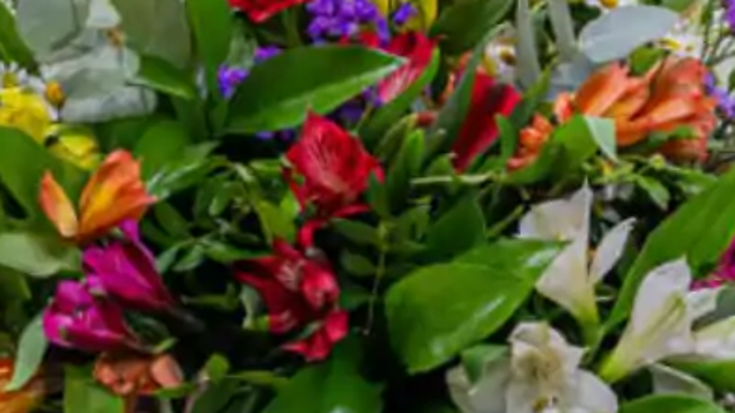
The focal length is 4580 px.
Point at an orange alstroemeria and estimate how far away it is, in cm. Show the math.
Location: (637, 109)
Edges: (521, 135), (713, 101)
Size in the image = sqrt((713 - 521)**2 + (135 - 101)**2) = 195 px
Actual size ~ 7.0 cm
Depth = focal length * actual size / size in the image = 4580 * 7.0 / 195 = 164.4 cm
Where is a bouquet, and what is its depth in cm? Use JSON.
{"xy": [327, 329], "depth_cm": 160.2}
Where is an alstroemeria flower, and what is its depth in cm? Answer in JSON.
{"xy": [540, 393], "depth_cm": 161.6}
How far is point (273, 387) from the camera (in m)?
1.63
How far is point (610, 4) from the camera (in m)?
1.69
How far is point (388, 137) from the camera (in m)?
1.62
